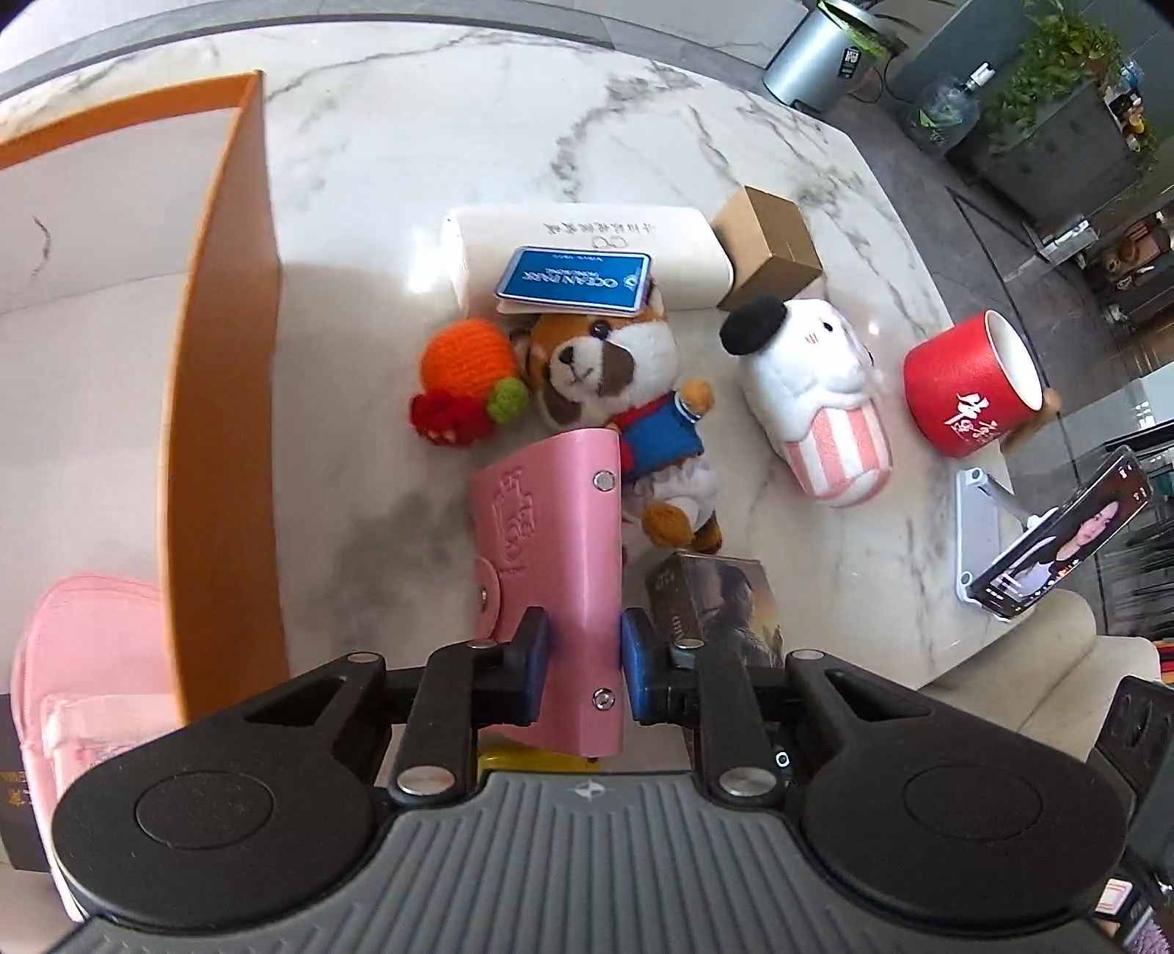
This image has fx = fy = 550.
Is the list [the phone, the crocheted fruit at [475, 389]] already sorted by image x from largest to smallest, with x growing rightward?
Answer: yes
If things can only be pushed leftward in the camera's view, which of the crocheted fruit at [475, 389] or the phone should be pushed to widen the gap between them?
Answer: the crocheted fruit
